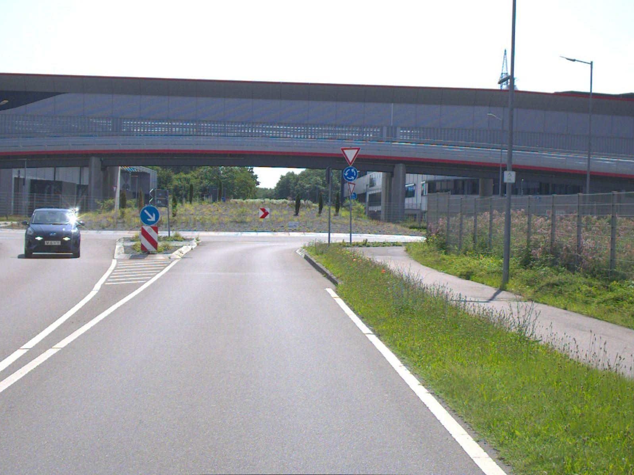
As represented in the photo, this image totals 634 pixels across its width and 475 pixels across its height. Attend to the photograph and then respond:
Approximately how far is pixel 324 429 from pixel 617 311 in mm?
12889

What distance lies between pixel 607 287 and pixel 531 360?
11.7m

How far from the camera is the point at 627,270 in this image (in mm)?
24599

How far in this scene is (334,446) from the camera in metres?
8.69

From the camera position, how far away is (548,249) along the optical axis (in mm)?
31756

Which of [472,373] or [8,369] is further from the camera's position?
[8,369]

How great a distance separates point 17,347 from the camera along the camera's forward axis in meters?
14.5

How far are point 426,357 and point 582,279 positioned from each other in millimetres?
12770

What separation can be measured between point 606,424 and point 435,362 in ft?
14.0

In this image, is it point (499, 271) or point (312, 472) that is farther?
point (499, 271)

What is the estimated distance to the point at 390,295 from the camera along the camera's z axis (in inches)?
858

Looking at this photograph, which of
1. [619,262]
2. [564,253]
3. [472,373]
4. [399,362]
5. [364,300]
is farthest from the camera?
[564,253]

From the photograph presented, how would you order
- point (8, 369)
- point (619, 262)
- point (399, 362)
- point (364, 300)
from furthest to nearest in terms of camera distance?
point (619, 262) → point (364, 300) → point (399, 362) → point (8, 369)

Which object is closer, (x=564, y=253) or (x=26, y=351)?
(x=26, y=351)

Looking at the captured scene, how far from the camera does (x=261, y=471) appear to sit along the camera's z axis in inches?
305

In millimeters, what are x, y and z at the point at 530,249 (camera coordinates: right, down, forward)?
(5246, 283, 33473)

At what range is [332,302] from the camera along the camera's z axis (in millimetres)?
21732

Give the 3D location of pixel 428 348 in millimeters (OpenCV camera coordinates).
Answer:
(1114, 1097, 13540)

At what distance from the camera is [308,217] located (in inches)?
2828

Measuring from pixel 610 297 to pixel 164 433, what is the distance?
1375 centimetres

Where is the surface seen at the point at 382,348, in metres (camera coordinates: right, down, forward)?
(0.72, 1.20, 14.75)

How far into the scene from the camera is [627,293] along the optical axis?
21.6 metres

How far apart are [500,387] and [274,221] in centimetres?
5858
